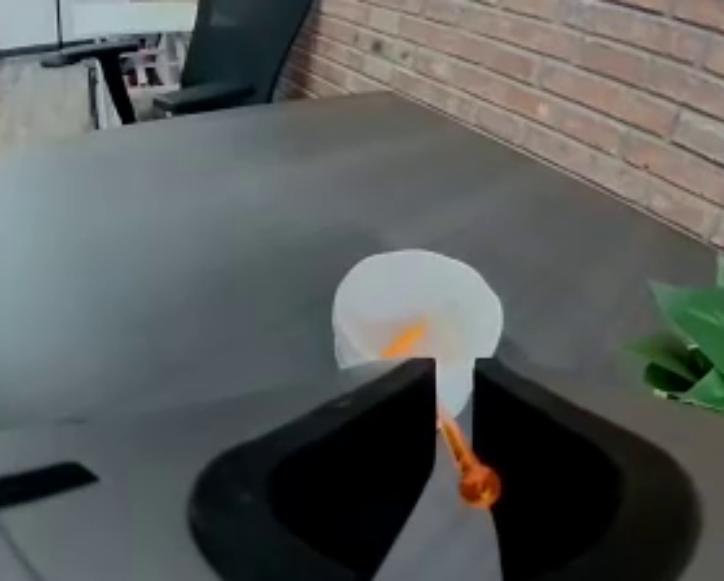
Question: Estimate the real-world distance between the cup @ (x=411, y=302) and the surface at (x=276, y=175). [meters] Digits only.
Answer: 0.301

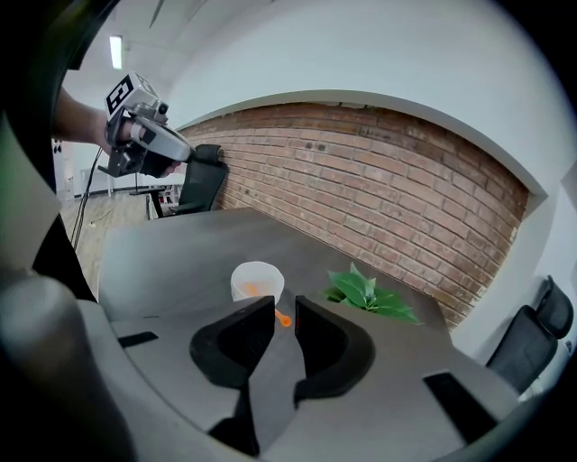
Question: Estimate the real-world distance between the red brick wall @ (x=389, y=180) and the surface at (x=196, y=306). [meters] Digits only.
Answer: 0.750

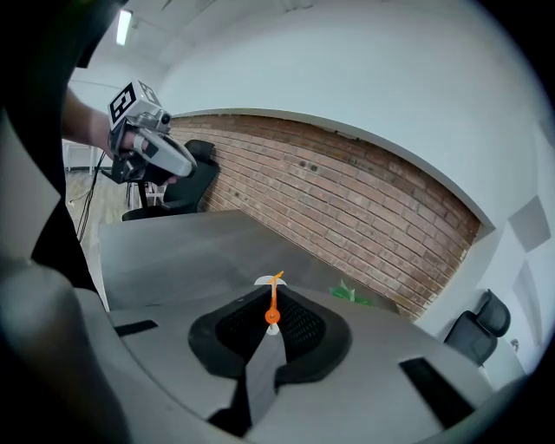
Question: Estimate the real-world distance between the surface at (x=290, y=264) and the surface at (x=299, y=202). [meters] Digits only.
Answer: 0.354

